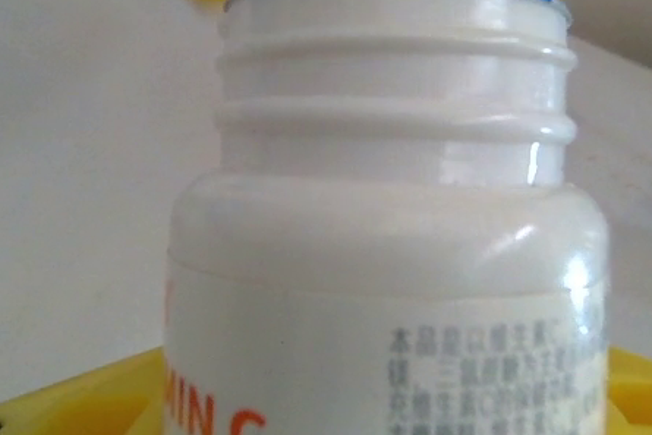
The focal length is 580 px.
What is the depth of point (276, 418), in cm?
5.1
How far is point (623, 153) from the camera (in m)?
0.484
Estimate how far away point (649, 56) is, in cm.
64.6
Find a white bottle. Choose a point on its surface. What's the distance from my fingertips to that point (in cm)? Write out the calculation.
Where the fingertips would meet: at (371, 355), depth ≈ 9.4 cm
White bottle: at (387, 259), depth ≈ 5.0 cm
Ahead = object depth - fingertip depth = 5.0 - 9.4 = -4.4 cm
Right of the fingertips ≈ 0.1 cm
Down from the fingertips ≈ -2.4 cm
Distance = √(ahead² + right² + down²) = √((-4.4)² + 0.1² + (-2.4)²) = 5.0 cm
